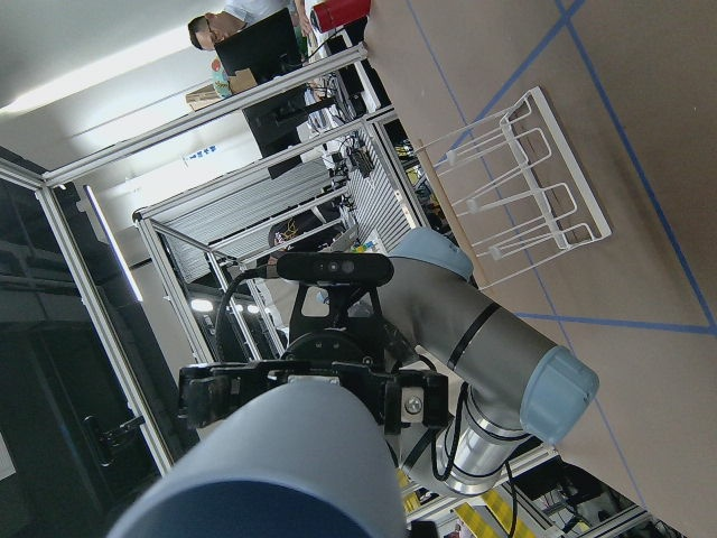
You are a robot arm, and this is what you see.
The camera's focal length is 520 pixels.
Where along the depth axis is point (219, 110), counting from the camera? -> Roughly 134.1 centimeters.
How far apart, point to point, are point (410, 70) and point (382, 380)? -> Roughly 99.4 centimeters.
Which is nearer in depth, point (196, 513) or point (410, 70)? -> Point (196, 513).
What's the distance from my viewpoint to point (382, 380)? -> Roughly 29.5 centimeters.
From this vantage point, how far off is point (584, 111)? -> Roughly 63.8 centimeters.
